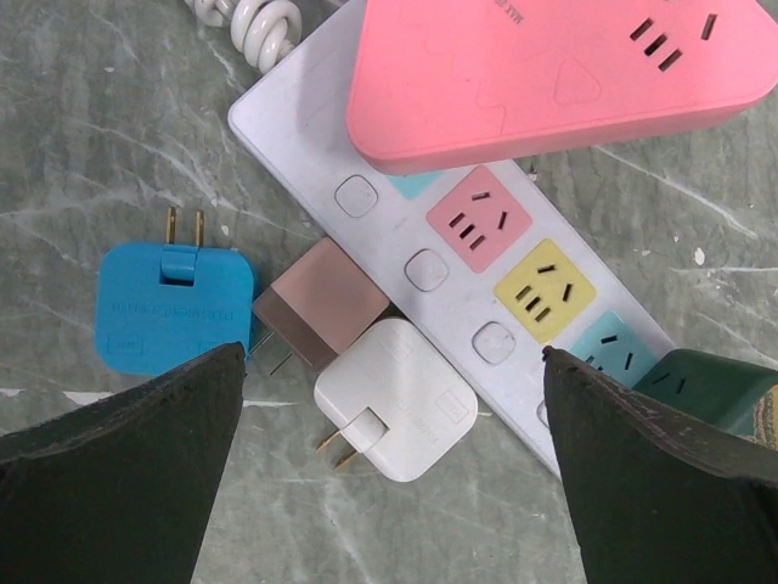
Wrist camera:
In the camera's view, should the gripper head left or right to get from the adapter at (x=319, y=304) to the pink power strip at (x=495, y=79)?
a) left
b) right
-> b
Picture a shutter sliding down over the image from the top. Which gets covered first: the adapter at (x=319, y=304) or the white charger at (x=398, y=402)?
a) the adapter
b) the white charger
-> a
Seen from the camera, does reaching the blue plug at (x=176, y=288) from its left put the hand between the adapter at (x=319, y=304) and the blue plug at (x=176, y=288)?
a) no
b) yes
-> a
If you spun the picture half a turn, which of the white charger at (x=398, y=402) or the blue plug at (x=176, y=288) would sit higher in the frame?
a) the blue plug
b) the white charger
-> b
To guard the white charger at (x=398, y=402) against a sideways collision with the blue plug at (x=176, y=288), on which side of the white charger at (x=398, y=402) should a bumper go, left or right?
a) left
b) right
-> a
